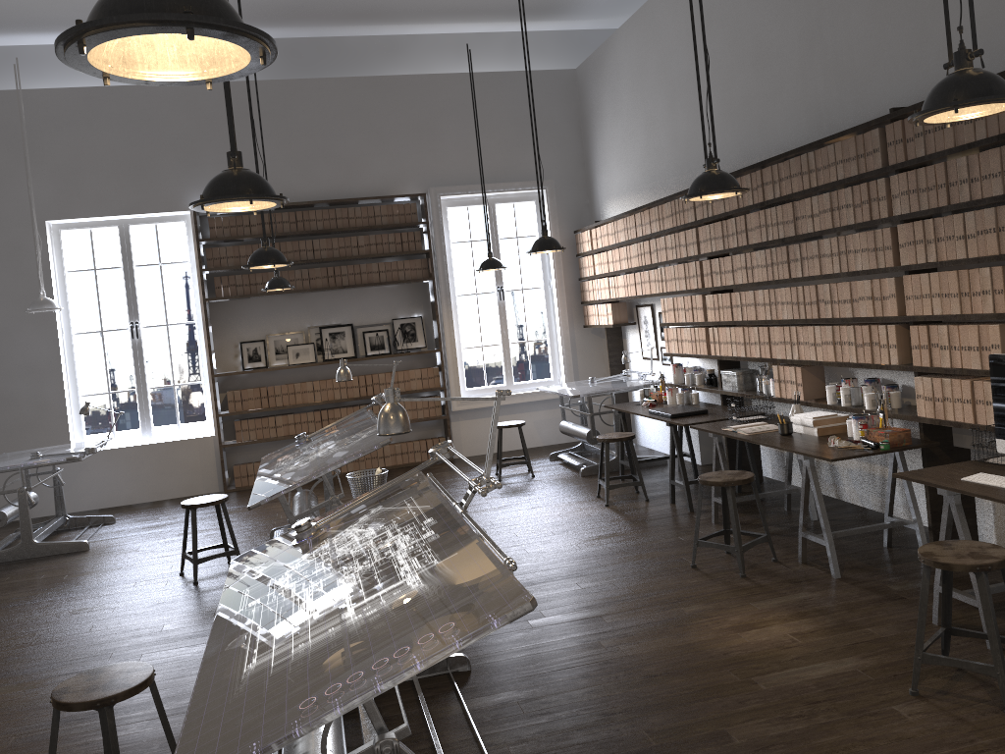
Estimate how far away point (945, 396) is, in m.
4.54
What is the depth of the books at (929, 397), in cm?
471.3
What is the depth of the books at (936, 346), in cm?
463.5
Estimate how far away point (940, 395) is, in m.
4.61
